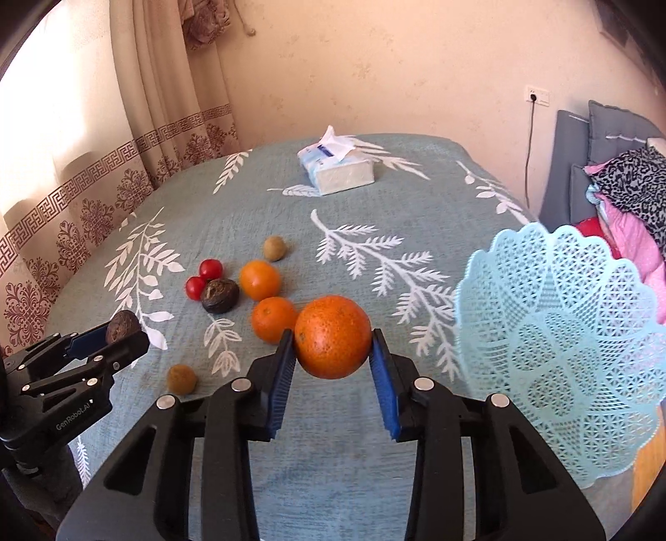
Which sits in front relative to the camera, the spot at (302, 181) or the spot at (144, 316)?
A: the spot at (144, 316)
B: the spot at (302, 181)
A
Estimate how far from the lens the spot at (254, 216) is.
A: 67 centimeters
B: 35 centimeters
B
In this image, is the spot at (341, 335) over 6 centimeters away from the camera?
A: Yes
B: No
A
